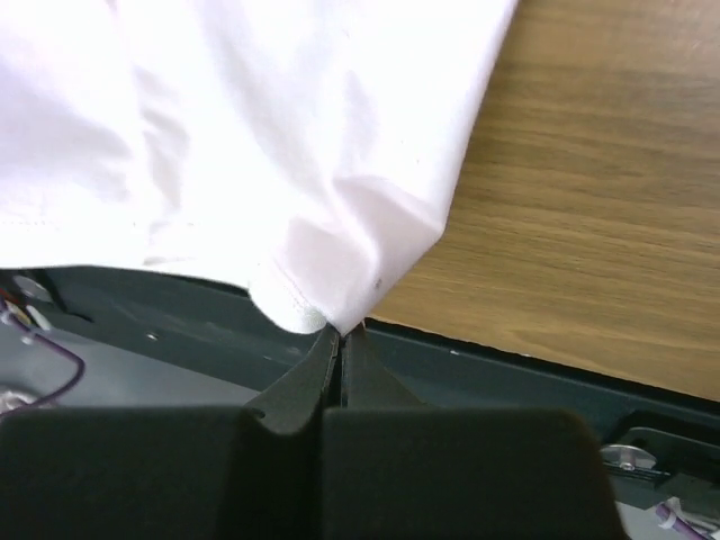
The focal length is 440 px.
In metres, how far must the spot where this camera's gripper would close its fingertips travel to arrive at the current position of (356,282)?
0.017

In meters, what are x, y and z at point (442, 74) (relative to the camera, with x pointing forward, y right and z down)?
(0.128, 0.023, -0.057)

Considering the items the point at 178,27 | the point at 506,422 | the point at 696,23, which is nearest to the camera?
the point at 506,422

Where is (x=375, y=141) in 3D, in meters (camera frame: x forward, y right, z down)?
(0.150, 0.004, -0.044)

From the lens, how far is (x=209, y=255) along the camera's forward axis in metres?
0.204

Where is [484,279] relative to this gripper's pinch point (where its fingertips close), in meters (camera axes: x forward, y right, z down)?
(0.044, 0.059, -0.017)

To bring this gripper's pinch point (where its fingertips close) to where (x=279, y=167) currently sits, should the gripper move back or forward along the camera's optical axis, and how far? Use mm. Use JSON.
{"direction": "forward", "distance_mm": 22}

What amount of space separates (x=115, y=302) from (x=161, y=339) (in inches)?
1.79

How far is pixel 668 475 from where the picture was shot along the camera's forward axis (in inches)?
9.77

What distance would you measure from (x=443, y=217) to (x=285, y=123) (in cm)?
6.6

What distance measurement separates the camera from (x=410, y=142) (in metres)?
0.144

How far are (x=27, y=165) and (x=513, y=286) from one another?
214 millimetres

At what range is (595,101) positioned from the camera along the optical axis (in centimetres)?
12.7

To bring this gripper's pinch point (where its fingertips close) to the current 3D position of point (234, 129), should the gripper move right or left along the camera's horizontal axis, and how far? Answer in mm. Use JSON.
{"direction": "left", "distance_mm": 42}

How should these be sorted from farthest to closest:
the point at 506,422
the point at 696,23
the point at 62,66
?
the point at 62,66, the point at 696,23, the point at 506,422

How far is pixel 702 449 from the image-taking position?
8.71 inches

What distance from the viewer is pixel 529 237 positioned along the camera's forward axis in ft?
0.555

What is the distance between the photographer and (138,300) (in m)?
0.316

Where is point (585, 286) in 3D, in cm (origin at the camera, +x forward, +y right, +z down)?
(17.8, 9.0, 0.6)

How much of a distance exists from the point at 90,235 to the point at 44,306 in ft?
0.774

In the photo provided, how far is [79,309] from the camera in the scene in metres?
0.363

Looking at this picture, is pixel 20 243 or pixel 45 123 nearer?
pixel 45 123

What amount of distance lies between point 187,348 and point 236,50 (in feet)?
0.864

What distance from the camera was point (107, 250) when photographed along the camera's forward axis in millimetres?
202

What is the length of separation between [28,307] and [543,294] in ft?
1.408

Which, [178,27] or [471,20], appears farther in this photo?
[178,27]
